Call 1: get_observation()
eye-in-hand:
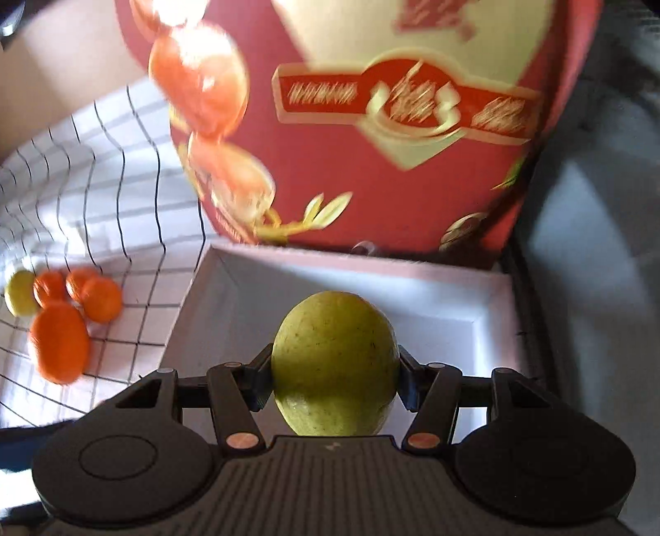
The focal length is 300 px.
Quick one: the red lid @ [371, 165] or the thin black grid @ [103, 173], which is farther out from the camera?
The thin black grid.
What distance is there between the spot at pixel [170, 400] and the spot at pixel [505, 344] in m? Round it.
Around 0.16 m.
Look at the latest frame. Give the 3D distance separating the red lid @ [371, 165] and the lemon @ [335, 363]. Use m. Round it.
Around 0.09 m.
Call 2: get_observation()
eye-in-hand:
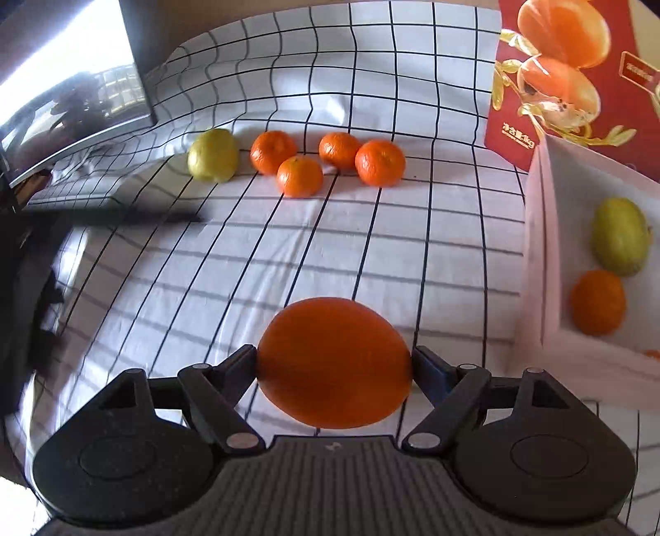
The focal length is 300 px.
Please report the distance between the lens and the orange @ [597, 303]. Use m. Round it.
Around 0.14 m.
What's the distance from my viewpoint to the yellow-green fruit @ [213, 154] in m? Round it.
Around 0.29 m.
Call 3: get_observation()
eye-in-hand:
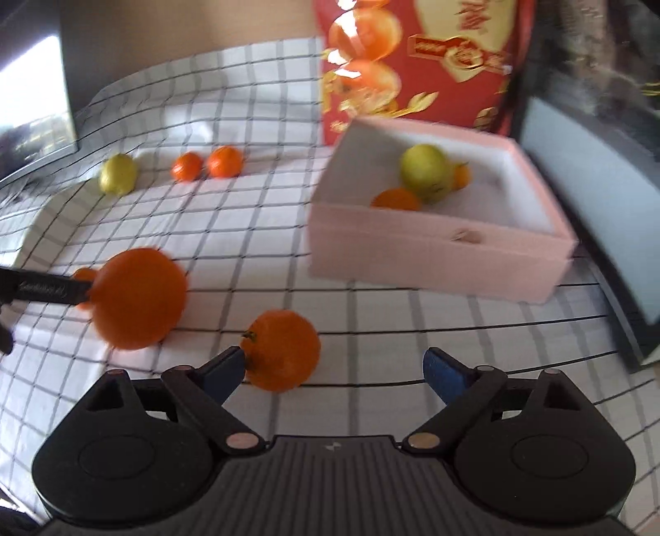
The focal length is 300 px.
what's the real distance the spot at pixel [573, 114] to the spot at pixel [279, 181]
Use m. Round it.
Around 0.37 m.
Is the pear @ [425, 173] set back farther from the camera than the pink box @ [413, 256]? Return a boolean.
True
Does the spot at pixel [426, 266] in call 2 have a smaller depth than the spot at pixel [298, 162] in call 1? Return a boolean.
False
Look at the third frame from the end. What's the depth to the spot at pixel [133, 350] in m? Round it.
Around 0.23 m.
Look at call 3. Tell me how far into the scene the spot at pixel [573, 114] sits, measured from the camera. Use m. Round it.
Around 0.24 m.
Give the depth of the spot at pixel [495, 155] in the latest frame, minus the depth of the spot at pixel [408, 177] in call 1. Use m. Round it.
0.17 m.
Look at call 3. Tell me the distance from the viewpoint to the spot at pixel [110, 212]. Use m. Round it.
Around 0.34 m.
